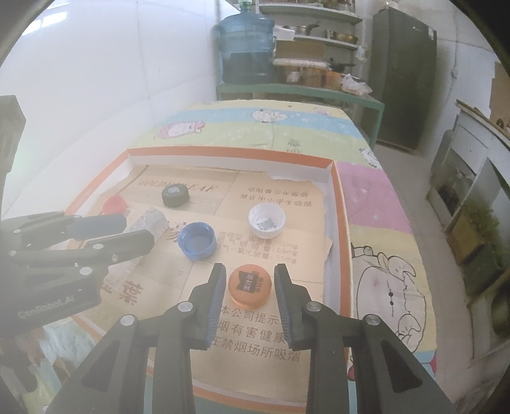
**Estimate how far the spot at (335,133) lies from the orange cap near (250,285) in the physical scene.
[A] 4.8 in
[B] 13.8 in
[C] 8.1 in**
B

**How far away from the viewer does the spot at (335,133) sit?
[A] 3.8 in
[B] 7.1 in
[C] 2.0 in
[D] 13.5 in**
D

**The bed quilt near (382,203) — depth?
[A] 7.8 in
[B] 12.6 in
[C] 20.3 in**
A

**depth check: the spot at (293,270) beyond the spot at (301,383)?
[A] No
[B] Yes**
B

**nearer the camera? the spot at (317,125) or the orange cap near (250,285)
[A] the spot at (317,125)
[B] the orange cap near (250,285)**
B

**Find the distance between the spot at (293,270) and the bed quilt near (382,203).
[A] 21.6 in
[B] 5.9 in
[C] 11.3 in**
B

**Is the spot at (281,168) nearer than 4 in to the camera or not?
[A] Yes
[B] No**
B

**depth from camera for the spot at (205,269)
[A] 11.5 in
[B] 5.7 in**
B

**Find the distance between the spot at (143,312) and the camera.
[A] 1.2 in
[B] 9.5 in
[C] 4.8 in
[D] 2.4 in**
C

